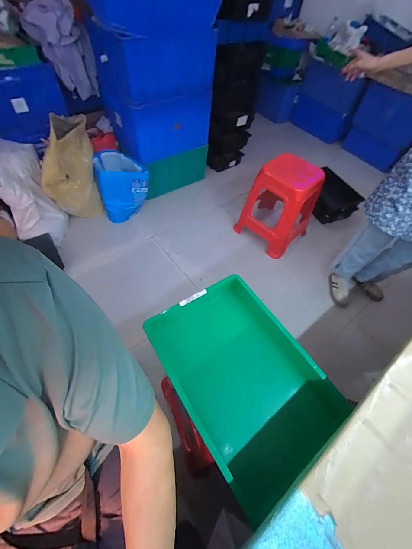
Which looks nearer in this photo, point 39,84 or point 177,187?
point 39,84

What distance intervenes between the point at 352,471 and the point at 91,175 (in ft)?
5.14

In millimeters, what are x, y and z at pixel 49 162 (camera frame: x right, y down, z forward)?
(-746, -535, 1169)

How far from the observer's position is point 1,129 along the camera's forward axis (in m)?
1.24

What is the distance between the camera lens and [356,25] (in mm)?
1866

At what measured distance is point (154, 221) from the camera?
161.9 centimetres

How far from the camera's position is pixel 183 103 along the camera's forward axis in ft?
4.63

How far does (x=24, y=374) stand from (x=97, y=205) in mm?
1535

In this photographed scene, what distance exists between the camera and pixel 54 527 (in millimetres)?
443

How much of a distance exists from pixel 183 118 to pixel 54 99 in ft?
2.17

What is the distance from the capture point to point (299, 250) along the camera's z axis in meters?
1.61

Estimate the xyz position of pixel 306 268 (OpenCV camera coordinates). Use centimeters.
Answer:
(63.3, -3.7, 154.5)

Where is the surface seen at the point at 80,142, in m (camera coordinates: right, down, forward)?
(-0.649, -0.683, 1.266)

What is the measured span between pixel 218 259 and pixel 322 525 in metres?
1.24

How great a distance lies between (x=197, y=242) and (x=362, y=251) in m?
0.91

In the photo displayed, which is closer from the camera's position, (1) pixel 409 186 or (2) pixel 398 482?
(2) pixel 398 482

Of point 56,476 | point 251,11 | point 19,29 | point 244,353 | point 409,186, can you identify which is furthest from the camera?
point 251,11

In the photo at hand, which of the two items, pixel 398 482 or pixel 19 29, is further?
pixel 19 29

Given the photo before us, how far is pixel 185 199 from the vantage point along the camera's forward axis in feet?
5.85

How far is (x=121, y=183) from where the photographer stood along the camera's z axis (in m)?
1.45

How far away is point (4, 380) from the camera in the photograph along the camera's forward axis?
0.18 m

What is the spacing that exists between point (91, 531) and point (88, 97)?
1.85m

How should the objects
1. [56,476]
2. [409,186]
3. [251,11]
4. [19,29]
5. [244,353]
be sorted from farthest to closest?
[251,11], [19,29], [409,186], [244,353], [56,476]
